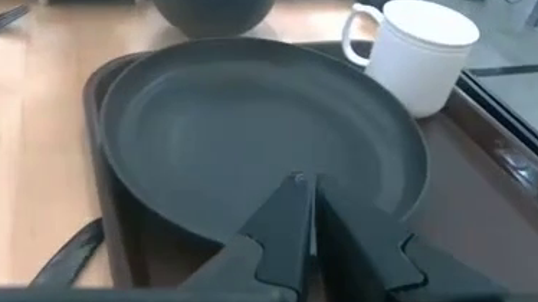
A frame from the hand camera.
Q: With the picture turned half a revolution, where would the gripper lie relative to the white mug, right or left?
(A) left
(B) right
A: B
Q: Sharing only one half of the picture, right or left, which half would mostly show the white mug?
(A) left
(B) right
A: B
